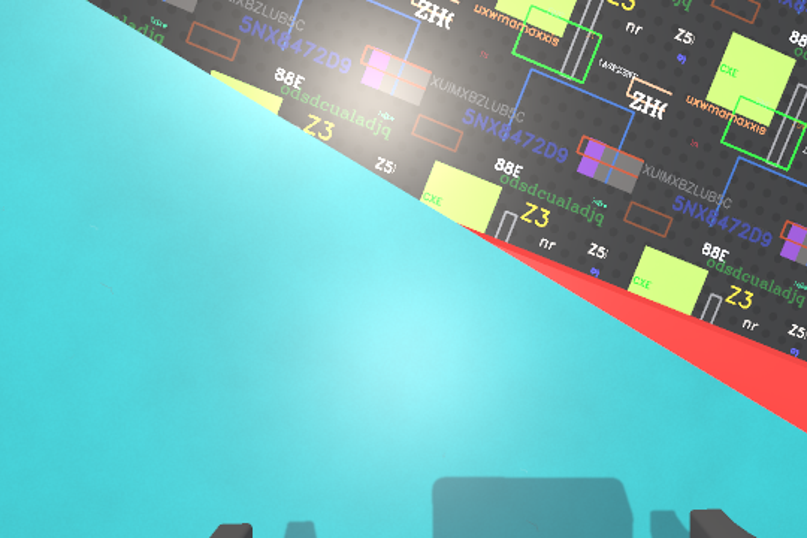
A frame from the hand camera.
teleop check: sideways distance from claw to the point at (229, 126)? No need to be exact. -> 7 centimetres left.
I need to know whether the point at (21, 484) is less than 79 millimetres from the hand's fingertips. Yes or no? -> No.
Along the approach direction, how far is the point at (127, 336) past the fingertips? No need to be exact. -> Around 4 centimetres.
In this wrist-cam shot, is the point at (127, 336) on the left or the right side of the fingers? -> Left.
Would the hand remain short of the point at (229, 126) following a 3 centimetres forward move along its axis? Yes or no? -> Yes.
